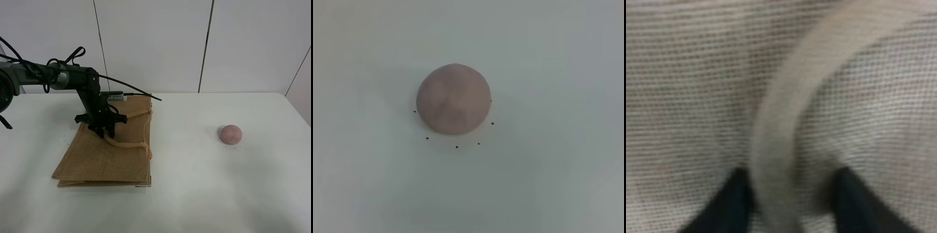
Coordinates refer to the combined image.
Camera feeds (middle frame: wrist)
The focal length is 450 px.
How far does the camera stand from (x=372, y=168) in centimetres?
42.5

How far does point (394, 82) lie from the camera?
0.502m

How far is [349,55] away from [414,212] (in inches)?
8.80

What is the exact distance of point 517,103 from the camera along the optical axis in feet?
1.591

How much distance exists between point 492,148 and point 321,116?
179 millimetres

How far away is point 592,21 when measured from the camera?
0.582m

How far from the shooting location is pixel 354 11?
22.94 inches

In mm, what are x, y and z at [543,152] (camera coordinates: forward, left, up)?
(443, -73, -35)

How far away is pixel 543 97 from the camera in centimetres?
49.2

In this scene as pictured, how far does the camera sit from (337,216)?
1.288 feet

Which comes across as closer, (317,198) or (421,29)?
(317,198)

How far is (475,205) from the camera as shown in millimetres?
402

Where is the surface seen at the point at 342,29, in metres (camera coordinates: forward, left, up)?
(0.559, 0.155, 0.107)

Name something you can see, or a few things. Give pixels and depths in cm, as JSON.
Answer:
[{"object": "peach", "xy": [454, 99], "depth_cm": 44.0}]

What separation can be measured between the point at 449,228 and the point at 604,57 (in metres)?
0.285

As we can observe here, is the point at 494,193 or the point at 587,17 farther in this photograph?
the point at 587,17

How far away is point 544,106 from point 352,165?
20.7 cm
